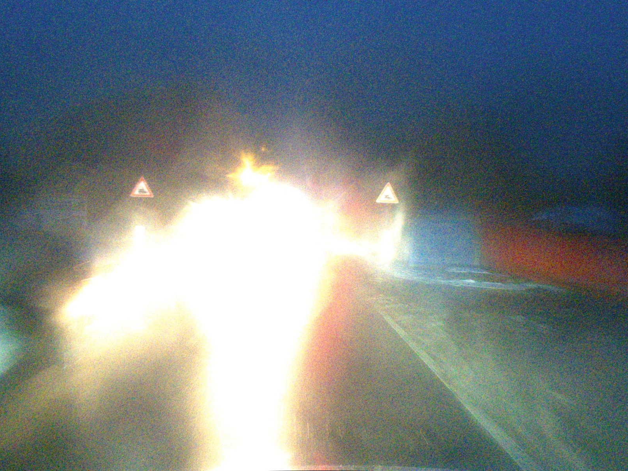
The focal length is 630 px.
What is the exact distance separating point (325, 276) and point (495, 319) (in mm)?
12971

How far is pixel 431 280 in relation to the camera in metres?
19.6

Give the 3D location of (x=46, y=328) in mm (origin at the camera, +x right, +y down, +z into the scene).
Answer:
(-2291, 757, 5440)

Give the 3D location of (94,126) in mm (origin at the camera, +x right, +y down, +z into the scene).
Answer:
(-8151, -3856, 23551)

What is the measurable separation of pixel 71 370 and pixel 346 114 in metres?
18.9

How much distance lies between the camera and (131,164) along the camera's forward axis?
24007mm

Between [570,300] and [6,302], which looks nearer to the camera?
[6,302]

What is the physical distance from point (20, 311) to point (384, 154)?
20141mm

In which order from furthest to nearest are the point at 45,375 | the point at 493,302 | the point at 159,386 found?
the point at 493,302 > the point at 159,386 > the point at 45,375

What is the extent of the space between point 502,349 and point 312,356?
2555mm

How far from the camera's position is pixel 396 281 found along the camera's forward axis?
24478mm

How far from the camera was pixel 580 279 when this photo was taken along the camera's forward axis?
1696 centimetres

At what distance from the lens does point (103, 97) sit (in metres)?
23.5

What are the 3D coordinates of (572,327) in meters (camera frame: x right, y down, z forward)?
(4.73, 1.61, 11.56)

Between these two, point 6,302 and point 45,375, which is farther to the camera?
point 45,375

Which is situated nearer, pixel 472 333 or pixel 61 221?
pixel 472 333

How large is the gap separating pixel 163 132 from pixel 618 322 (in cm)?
1727

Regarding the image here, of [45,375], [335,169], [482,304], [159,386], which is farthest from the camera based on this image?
[335,169]

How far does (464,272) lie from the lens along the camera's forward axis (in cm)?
2033

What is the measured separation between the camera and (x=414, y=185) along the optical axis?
2432cm

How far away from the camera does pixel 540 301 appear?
16036mm

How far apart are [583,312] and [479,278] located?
6.26 m

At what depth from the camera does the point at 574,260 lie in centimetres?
1731
